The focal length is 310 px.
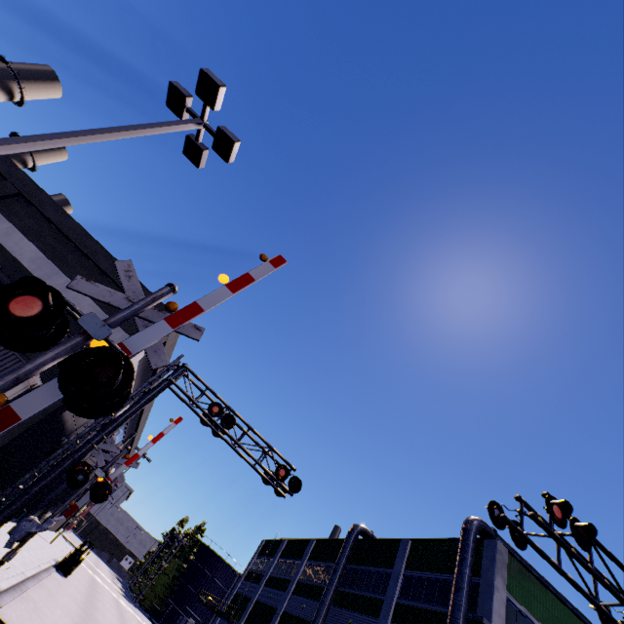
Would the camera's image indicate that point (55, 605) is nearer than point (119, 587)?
Yes

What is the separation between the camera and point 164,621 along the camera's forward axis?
5231cm

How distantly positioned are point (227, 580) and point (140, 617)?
20.3 metres

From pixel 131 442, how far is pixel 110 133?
126ft

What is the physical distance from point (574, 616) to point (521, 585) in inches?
187

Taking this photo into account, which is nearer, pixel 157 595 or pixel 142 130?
pixel 142 130

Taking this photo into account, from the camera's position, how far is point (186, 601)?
179 feet

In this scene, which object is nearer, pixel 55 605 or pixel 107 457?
pixel 107 457

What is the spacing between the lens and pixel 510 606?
1822cm

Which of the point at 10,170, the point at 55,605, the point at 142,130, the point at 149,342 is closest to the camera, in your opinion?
the point at 149,342

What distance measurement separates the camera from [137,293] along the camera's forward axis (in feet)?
16.2

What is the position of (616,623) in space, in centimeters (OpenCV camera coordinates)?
(797, 814, 816)

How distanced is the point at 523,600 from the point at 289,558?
28643 millimetres

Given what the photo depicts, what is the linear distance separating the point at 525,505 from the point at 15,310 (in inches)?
479

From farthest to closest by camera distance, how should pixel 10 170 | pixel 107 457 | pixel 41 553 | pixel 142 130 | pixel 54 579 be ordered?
pixel 41 553, pixel 54 579, pixel 10 170, pixel 107 457, pixel 142 130

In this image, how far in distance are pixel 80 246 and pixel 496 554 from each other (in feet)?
99.5

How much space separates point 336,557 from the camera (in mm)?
31578

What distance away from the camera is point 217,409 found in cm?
1414

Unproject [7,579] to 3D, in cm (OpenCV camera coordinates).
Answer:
(-1126, 989, 1153)

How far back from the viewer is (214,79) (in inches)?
304

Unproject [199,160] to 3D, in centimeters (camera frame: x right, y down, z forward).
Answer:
(-334, -450, 926)

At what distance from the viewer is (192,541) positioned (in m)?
58.6

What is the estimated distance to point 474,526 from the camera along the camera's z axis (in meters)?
20.7
